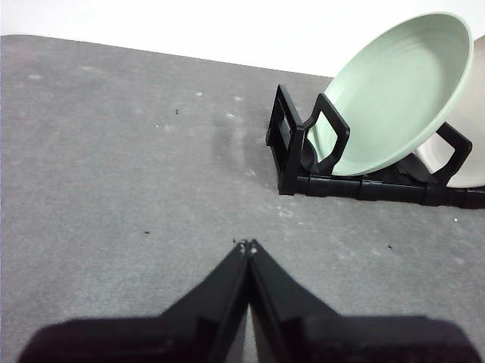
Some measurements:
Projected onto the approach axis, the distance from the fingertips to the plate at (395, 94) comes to 0.283 m.
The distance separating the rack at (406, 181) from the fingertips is 0.327 m.
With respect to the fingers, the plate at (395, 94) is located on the right.
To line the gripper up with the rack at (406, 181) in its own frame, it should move 0.180 m right and 0.066 m down.
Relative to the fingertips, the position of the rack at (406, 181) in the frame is higher.
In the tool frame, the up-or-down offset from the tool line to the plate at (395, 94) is 0.029 m up.
